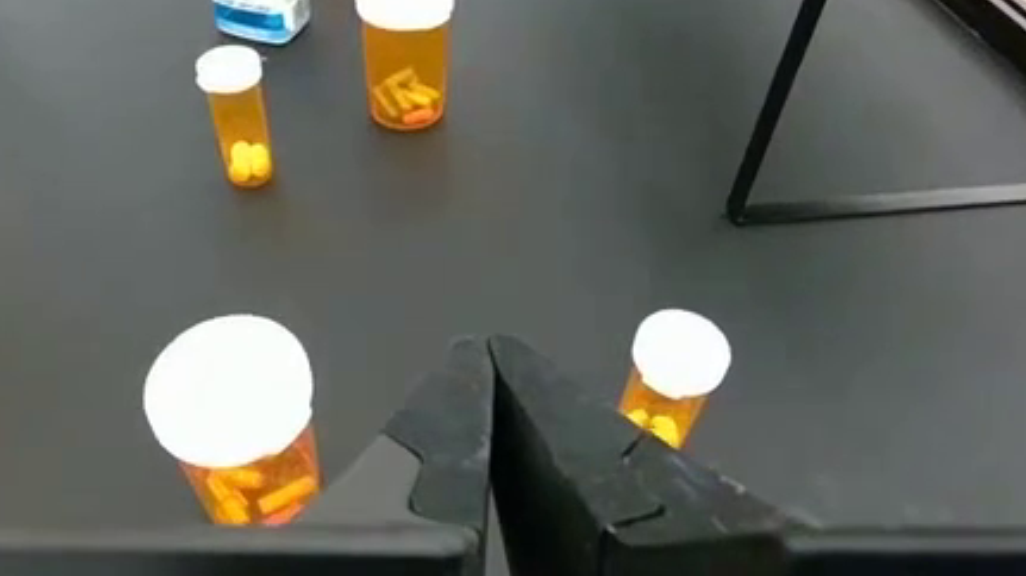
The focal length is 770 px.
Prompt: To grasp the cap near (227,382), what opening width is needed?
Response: about 46 mm

